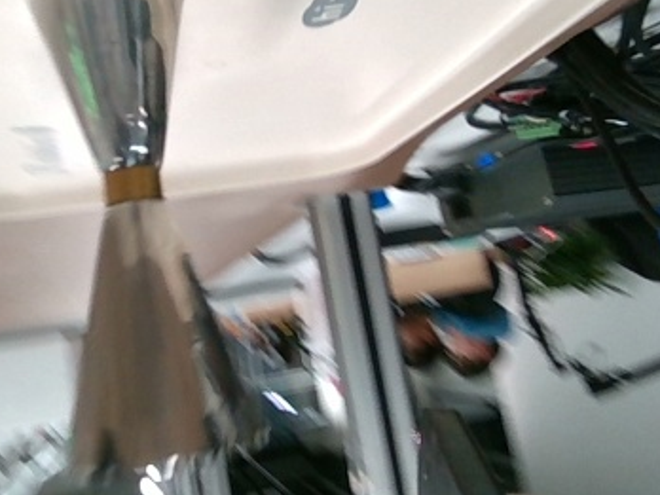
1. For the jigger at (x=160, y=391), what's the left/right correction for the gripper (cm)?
0.8 to the left
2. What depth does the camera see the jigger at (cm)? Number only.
15.0
